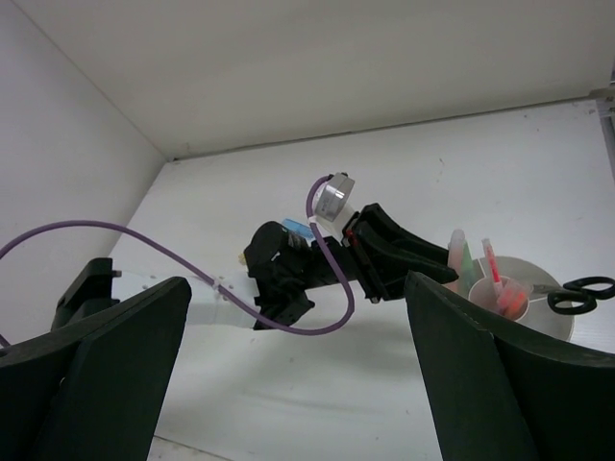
**As seen in the photo, which lies farther from the camera: the surface at <224, 363> or the surface at <186, 100>?
A) the surface at <224, 363> B) the surface at <186, 100>**
B

**So how far away from us is the surface at <397, 140> in this picture?
A) 0.44 m B) 0.82 m**
B

**Where along the depth axis is the surface at <172, 110>, counting from the camera?
A) 0.52 m B) 1.03 m**
B

**Which sits closer to the camera, the surface at <302, 252> or the surface at <362, 77>, in this frame?
A) the surface at <302, 252> B) the surface at <362, 77>**
A

